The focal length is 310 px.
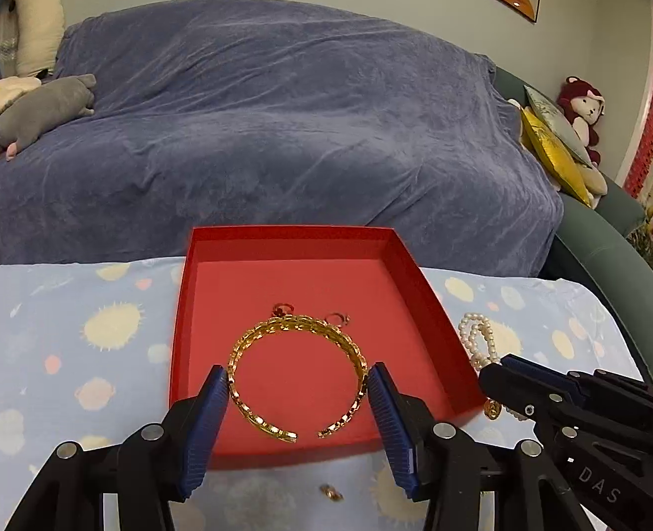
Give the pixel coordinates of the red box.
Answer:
[299, 451]

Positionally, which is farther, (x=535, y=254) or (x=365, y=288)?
(x=535, y=254)

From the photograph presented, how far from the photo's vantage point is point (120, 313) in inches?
10.27

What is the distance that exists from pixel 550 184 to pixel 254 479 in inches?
55.45

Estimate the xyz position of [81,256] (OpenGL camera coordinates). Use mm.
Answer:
(-687, 44, -673)

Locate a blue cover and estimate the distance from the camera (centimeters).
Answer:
(274, 135), 73.0 centimeters

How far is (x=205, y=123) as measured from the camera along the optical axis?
2.472 ft

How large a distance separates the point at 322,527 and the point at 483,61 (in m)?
1.841

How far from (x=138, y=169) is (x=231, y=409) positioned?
2.158 ft

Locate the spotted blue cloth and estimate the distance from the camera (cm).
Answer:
(50,359), 19.5 cm

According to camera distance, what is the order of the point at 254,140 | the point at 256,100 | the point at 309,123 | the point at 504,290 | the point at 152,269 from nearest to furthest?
the point at 152,269, the point at 504,290, the point at 254,140, the point at 309,123, the point at 256,100

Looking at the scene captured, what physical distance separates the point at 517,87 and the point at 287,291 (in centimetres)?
179.3

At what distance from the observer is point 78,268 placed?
0.942ft

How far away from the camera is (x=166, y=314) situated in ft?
0.901

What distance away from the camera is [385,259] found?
0.394 metres

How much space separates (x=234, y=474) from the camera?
6.90 inches

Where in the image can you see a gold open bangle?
(296,332)

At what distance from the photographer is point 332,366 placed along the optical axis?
0.270m

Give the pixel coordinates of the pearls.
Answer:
(478,334)

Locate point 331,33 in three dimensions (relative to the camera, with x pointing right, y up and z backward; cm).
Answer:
(4.1, 91.3, -96.2)

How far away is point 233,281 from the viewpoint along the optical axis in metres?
0.327

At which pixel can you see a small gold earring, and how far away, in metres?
(331, 492), 0.181 metres
